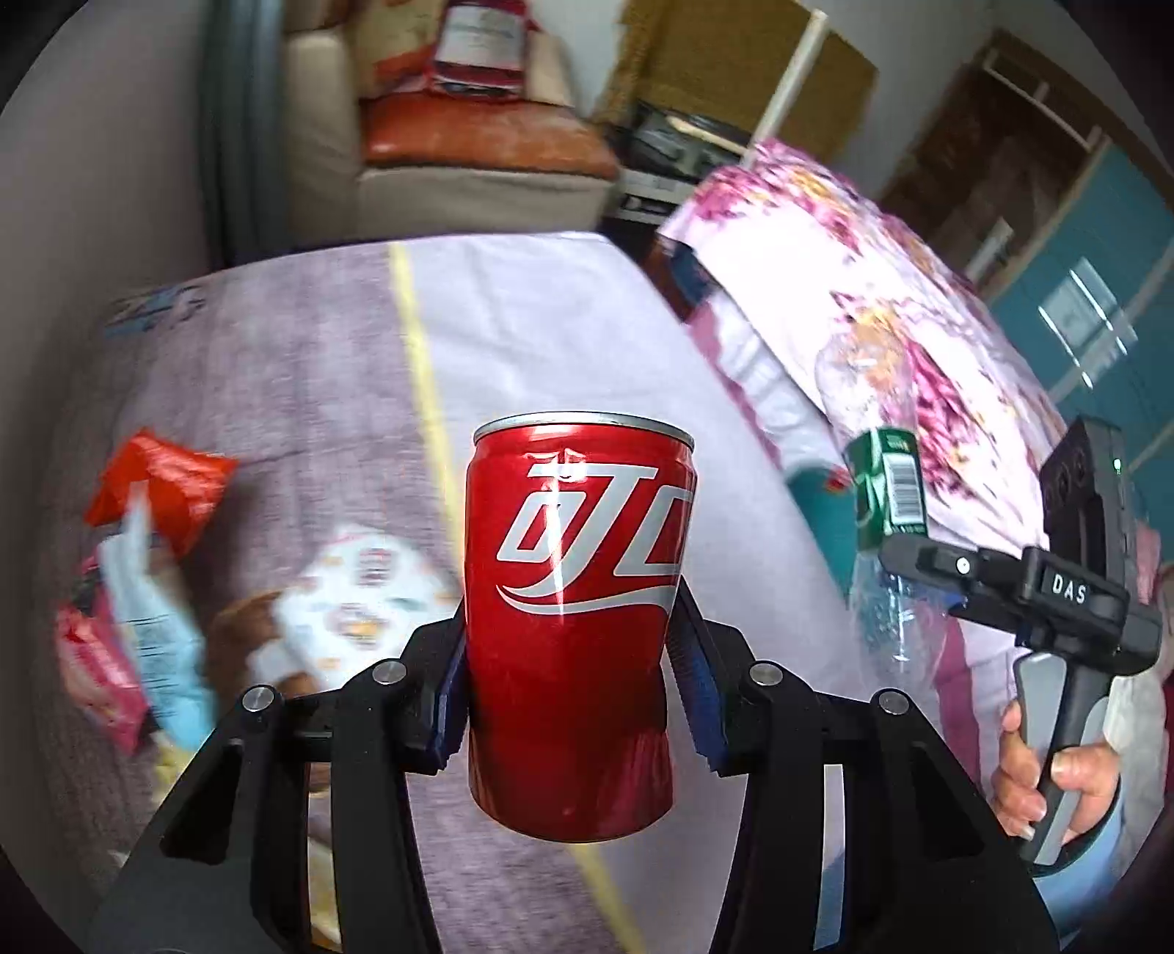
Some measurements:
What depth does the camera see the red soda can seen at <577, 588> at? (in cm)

7.8 cm.

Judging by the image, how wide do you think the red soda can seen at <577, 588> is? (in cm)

4.1 cm.

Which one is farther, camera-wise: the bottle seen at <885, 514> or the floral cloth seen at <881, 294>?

The floral cloth.

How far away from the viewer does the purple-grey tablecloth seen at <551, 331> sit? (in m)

0.354 m.

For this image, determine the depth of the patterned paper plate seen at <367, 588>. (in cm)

19.1 cm.

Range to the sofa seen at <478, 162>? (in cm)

81.3 cm.

